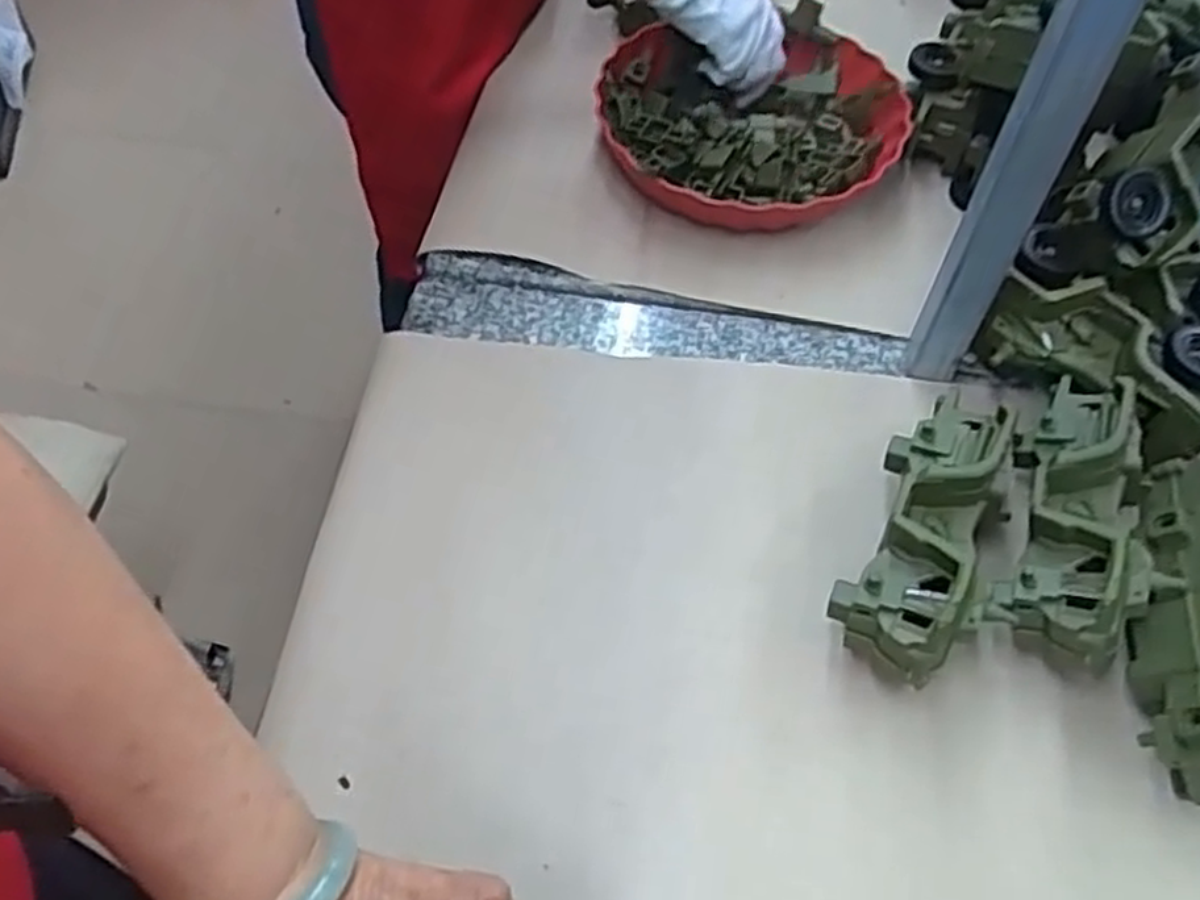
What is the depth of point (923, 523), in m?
0.527
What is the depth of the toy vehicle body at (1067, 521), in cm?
56.8
